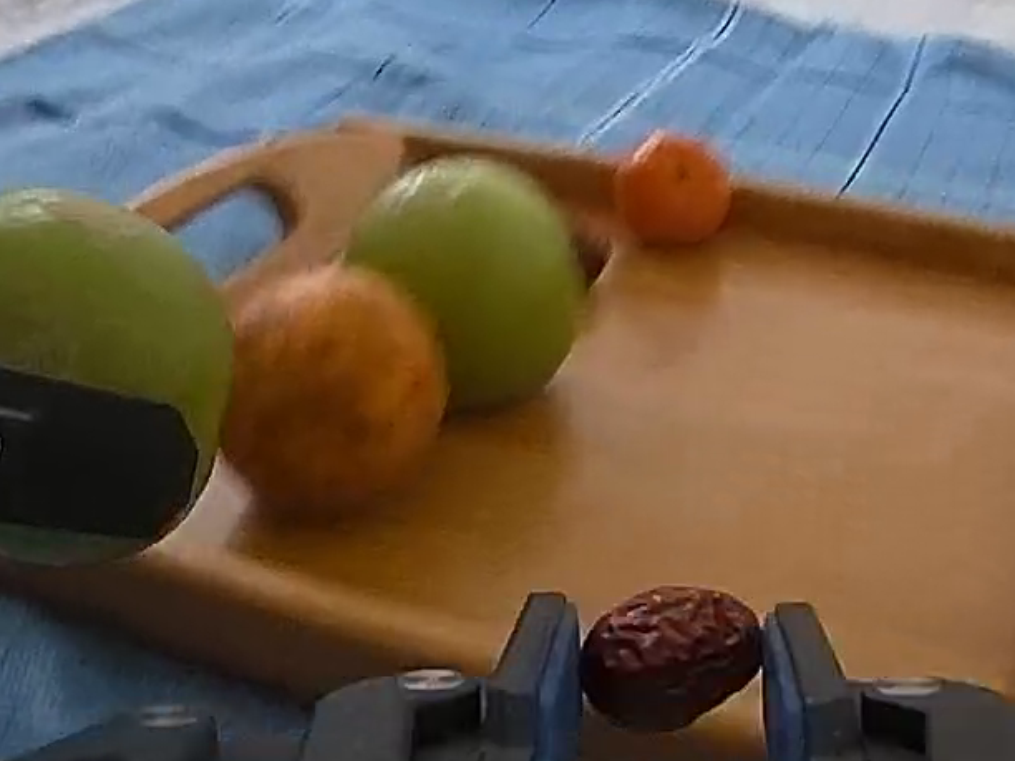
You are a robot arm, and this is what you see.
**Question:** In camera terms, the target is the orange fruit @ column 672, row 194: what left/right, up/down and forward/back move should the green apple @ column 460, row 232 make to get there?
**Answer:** Right: 0.049 metres / up: 0.020 metres / forward: 0.105 metres

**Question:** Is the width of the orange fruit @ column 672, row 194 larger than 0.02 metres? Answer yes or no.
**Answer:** Yes

